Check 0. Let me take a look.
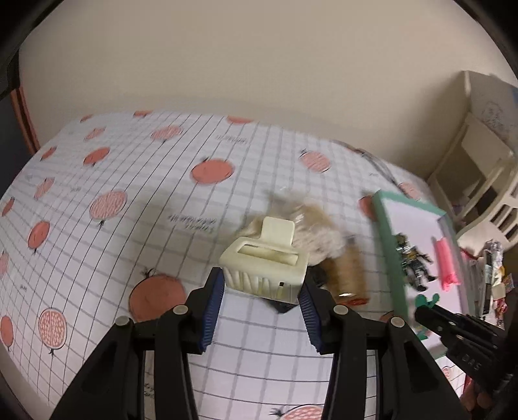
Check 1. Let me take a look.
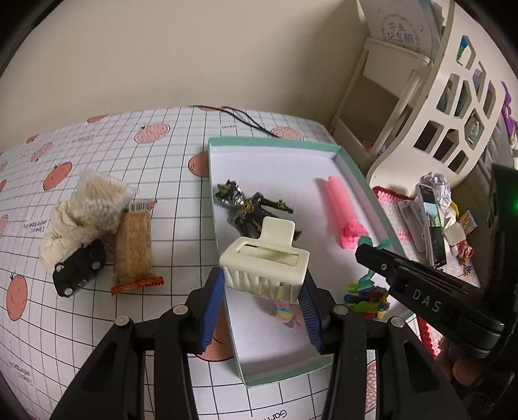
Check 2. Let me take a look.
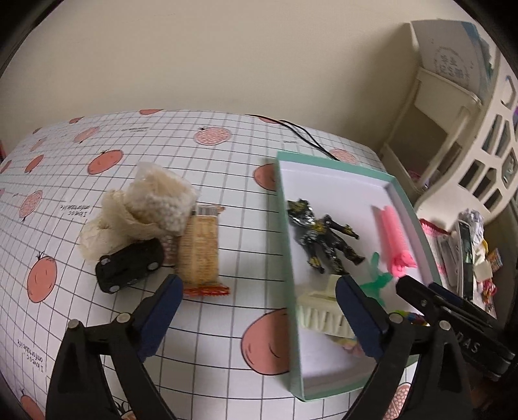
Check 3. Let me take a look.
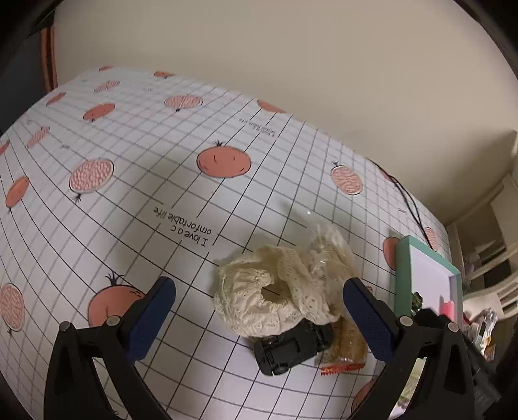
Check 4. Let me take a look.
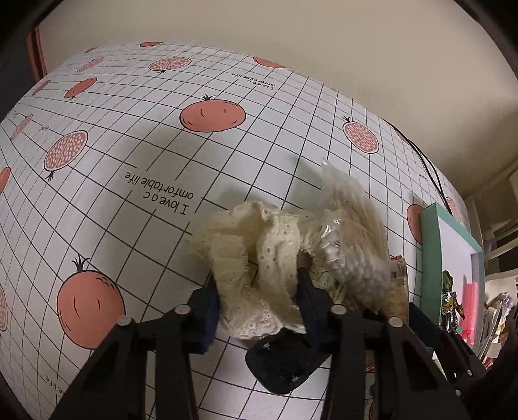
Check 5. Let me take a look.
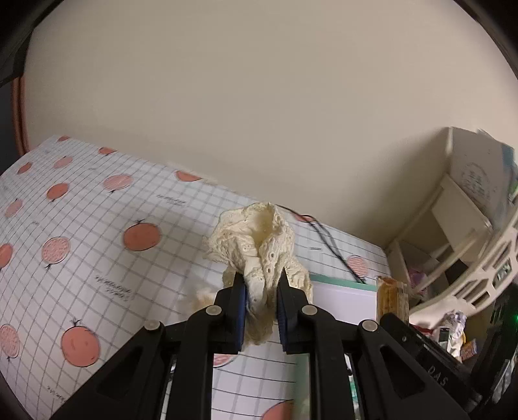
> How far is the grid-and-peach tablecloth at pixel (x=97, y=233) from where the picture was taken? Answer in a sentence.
The depth of the grid-and-peach tablecloth at pixel (x=97, y=233) is 26.7 centimeters.
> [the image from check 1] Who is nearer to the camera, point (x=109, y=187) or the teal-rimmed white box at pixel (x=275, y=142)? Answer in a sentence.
Depth-wise, of point (x=109, y=187) and the teal-rimmed white box at pixel (x=275, y=142), the nearer is point (x=109, y=187).
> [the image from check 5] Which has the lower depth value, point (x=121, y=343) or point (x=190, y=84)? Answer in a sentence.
In the depth comparison of point (x=121, y=343) and point (x=190, y=84), the closer one is point (x=121, y=343).
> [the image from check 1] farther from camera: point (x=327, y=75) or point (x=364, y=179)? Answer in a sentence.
Depth comparison of point (x=327, y=75) and point (x=364, y=179): the farther is point (x=327, y=75).
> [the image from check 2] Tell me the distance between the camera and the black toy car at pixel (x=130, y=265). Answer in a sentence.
Seen from the camera, the black toy car at pixel (x=130, y=265) lies at a depth of 14.5 centimeters.
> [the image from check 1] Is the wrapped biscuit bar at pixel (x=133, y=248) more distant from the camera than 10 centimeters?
Yep
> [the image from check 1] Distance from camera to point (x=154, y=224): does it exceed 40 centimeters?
Nope
